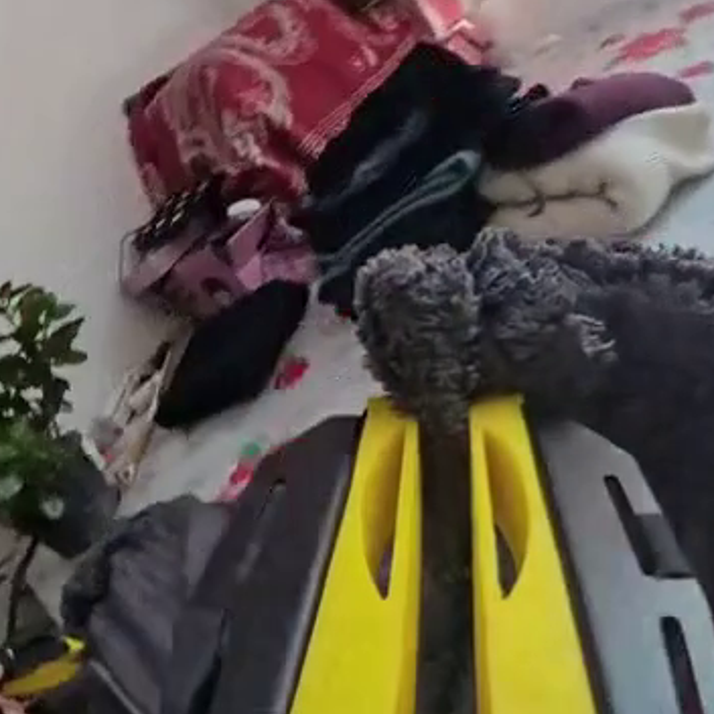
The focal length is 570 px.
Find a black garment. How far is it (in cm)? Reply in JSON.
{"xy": [230, 360], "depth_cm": 109.9}
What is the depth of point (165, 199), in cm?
166.5
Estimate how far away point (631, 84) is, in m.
0.72
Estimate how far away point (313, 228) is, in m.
0.95
